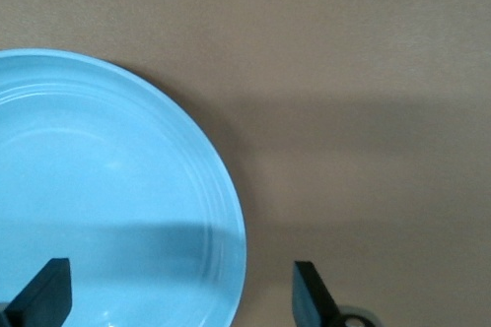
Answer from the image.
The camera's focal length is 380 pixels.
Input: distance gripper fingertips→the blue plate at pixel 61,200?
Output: Distance is 81 millimeters.
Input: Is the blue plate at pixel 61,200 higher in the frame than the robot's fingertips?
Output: Yes.
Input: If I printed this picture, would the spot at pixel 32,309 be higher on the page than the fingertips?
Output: No.
